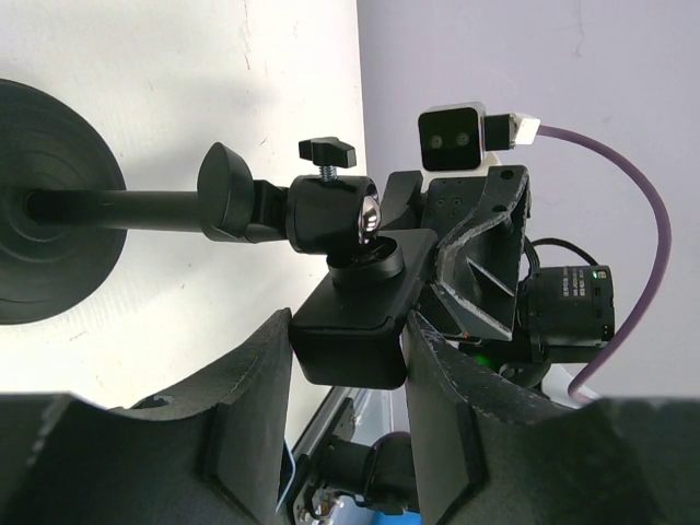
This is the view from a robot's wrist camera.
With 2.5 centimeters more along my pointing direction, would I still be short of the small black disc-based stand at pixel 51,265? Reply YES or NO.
YES.
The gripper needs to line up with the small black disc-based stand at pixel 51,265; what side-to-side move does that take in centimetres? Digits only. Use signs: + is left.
14.6
